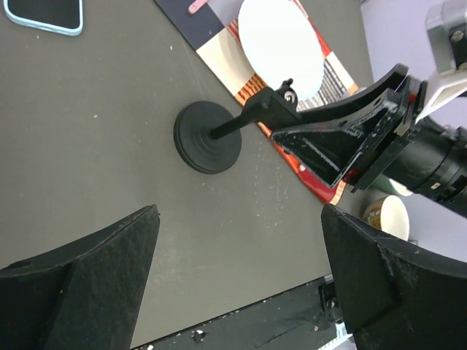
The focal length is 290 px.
How much more must the gripper move forward for its fingers to be level with the black disc at (x=209, y=156)?
Options: 0.32 metres | 0.14 metres | 0.21 metres
0.21 metres
Side offset from my fingertips to the phone at (x=57, y=16)?
Options: 0.22 metres to the right | 0.22 metres to the left
0.22 metres to the left
How far forward until the jaws are level with the phone at (x=57, y=16)?
Options: 1.08 metres | 0.55 metres | 2.14 metres | 0.28 metres
0.28 metres
Need the left-right offset of the light blue case at (x=20, y=21) wrt the fingertips.
Options: 0.25 metres to the left | 0.25 metres to the right
0.25 metres to the left
